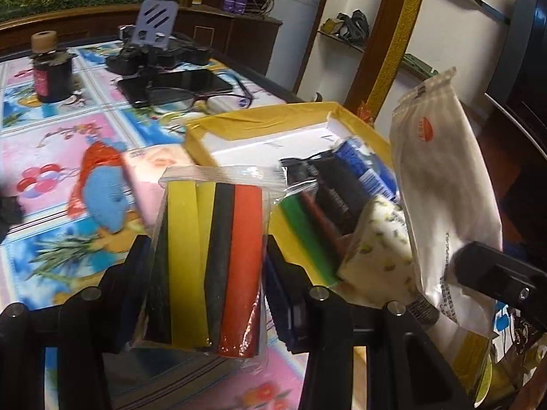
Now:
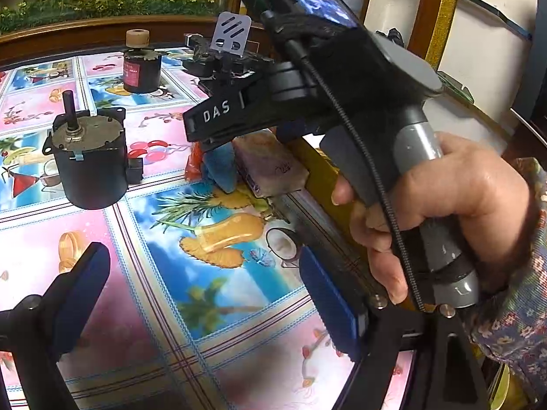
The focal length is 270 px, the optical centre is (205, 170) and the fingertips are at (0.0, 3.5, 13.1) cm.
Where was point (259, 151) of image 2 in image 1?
[154, 175]
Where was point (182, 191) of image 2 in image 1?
[64, 231]
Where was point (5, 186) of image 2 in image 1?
out of view
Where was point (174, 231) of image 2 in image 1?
[49, 283]
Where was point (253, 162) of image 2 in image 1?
[147, 189]
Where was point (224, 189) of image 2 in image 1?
[109, 227]
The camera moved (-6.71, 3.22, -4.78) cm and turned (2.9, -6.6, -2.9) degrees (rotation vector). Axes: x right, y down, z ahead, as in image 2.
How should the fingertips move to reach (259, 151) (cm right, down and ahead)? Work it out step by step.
Same point in image 1: (154, 175)
Lens distortion: small
With the camera's turn undone = (154, 175) rotated by (-2.9, 6.6, 2.9) degrees = (185, 187)
Parallax in x = 185 - 259 = -74 px
Pixels from centre = 185 - 205 = -20 px
Depth = (focal length * move right - pixels from centre * move ahead) / parallax = (270 * (-6.71) - (-20) * (-4.78)) / (-74) = (-1811.7 - 95.6) / (-74) = -1907.3 / (-74) = 25.8 cm
Right of the camera = (x - centre x) * depth / focal length = (259 - 205) * 25.8 / 270 = 5.2 cm
Down from the camera = (y - centre y) * depth / focal length = (151 - 170) * 25.8 / 270 = -1.8 cm
From the fingertips = (right, down, depth) - fingertips = (5.2, -1.8, 25.8) - (0.0, 3.5, 13.1) = (5.2, -5.3, 12.7) cm
Would closing now pinch that exact spot? no
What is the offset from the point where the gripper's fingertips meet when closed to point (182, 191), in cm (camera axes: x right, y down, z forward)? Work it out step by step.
Same point in image 1: (64, 231)
Lens distortion: too large to triangulate
Depth by eye ~ 23.6 cm
Right of the camera = (x - centre x) * depth / focal length = (182 - 205) * 23.6 / 270 = -2.0 cm
Down from the camera = (y - centre y) * depth / focal length = (191 - 170) * 23.6 / 270 = 1.8 cm
From the fingertips = (right, down, depth) - fingertips = (-2.0, 1.8, 23.6) - (0.0, 3.5, 13.1) = (-2.0, -1.7, 10.5) cm
Would closing now pinch that exact spot? no
